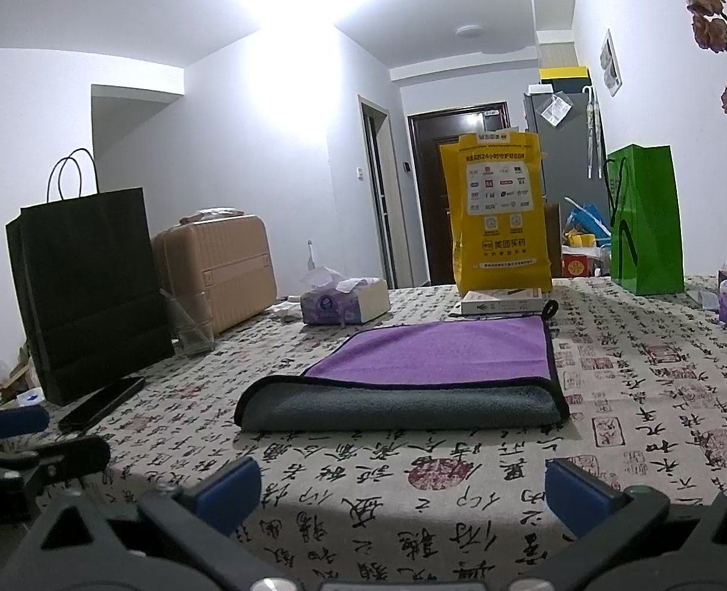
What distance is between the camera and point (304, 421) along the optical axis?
1.223ft

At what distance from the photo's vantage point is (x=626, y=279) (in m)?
0.716

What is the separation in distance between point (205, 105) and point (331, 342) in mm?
3573

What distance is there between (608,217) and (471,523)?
327.0 cm

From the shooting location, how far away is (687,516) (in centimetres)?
6.1

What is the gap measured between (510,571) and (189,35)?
3.910 metres

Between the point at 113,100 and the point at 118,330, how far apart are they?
353.8 cm

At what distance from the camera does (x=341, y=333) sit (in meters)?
0.716

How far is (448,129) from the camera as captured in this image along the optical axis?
490.3cm

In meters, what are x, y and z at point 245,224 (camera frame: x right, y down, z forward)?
(-0.272, -0.167, 0.983)

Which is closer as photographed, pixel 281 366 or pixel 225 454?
pixel 225 454

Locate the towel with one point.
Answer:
[421,381]

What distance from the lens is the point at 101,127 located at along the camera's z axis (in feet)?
11.910

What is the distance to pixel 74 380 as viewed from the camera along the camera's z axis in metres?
0.597

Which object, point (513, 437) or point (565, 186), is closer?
point (513, 437)

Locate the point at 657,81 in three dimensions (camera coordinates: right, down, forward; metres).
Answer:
(1.147, -0.932, 1.339)

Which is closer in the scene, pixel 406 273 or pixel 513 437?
pixel 513 437

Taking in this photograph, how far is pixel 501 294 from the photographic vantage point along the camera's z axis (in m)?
0.705
